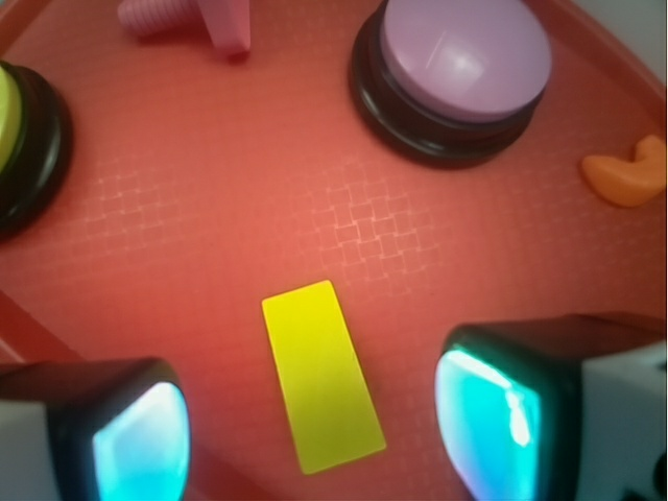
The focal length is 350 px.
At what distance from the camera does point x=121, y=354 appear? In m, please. Around 0.138 meters.
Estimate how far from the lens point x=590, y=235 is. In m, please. It's 0.155 meters away.
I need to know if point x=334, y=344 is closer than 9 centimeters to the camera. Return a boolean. false
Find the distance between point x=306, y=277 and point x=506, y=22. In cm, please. Around 13.0 centimeters.
